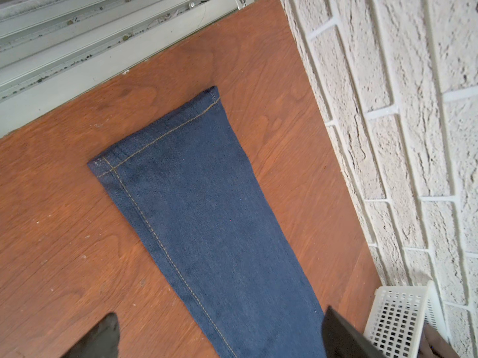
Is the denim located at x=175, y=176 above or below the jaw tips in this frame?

Above.

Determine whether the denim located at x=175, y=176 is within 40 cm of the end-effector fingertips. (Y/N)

Y.

